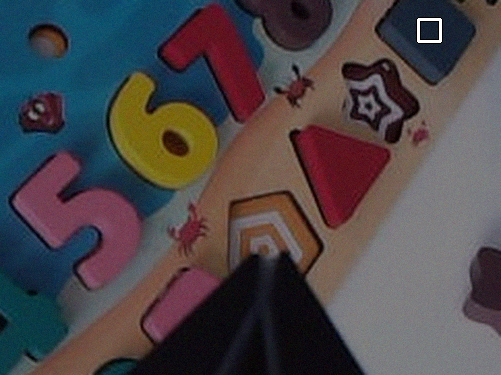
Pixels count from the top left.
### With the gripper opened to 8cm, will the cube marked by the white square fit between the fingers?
yep

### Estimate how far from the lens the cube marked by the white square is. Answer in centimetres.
35.8

